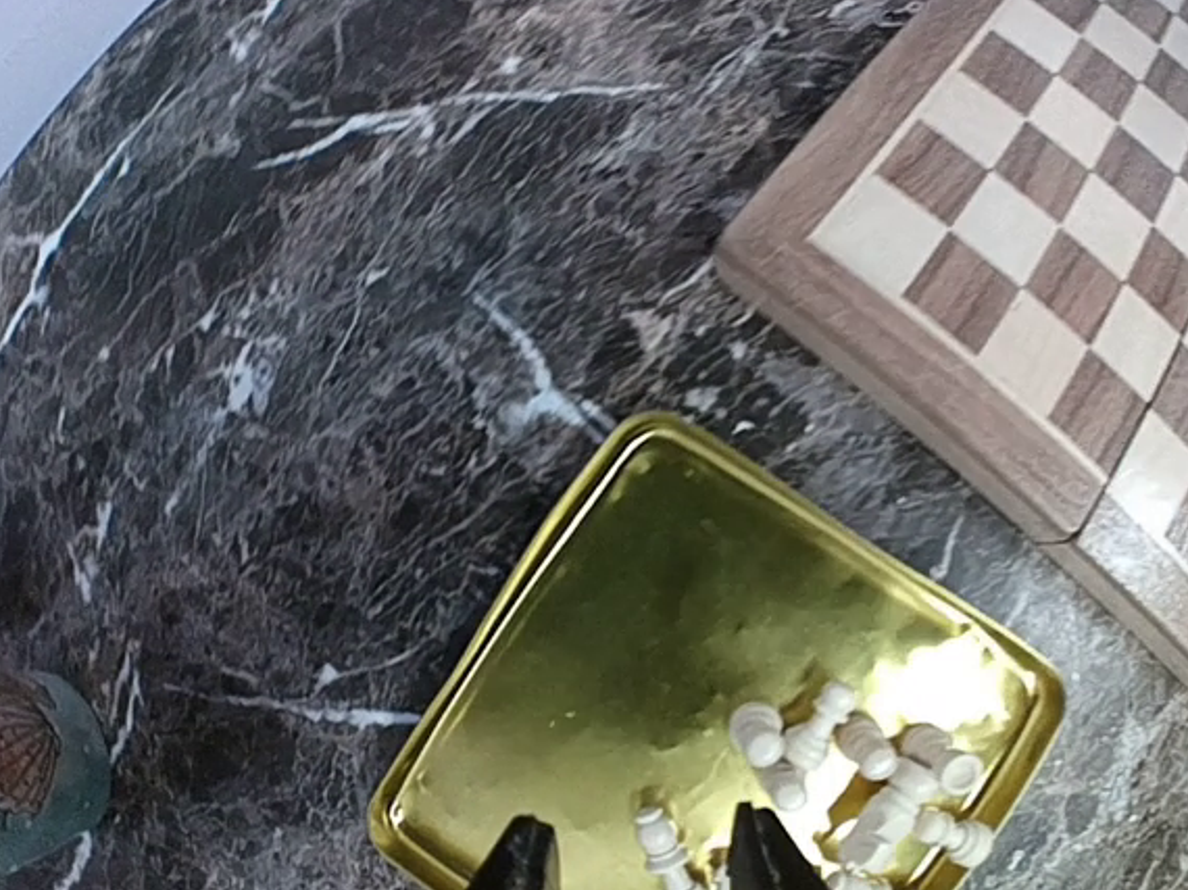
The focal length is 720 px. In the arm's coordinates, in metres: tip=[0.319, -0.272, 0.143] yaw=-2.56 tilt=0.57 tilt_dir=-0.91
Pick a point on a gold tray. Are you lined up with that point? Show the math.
Gold tray: at (684, 590)
Where the gripper would land: (662, 697)
Error right in the image ≈ 0.008 m
Error up in the image ≈ 0.033 m
Image right, in the arm's axes = (cos(yaw), sin(yaw)) = (cos(-2.56), sin(-2.56)) = (-0.836, -0.549)
Image up, in the arm's axes = (-sin(yaw), cos(yaw)) = (0.549, -0.836)
Move = error right * image right + error up * image up = 0.008 * (-0.836, -0.549) + 0.033 * (0.549, -0.836) = (0.011, -0.032) m
Goal = tip + move = (0.319, -0.272) + (0.011, -0.032) = (0.330, -0.304) m
Length of the move = sqrt(0.011^2 + (-0.032)^2) = 0.034 m
Lined up (within 0.02 m)? 0.034 >= 0.02, so no
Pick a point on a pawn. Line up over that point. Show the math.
Pawn: at (968, 841)
Where the gripper would land: (662, 697)
Error right in the image ≈ 0.097 m
Error up in the image ≈ -0.052 m
Image right, in the arm's axes = (cos(yaw), sin(yaw)) = (cos(-2.56), sin(-2.56)) = (-0.836, -0.549)
Image up, in the arm's axes = (-sin(yaw), cos(yaw)) = (0.549, -0.836)
Move = error right * image right + error up * image up = 0.097 * (-0.836, -0.549) + (-0.052) * (0.549, -0.836) = (-0.110, -0.010) m
Goal = tip + move = (0.319, -0.272) + (-0.110, -0.010) = (0.209, -0.282) m
Length of the move = sqrt((-0.110)^2 + (-0.010)^2) = 0.110 m
Lined up to begin with (within 0.02 m)? 0.110 >= 0.02, so no
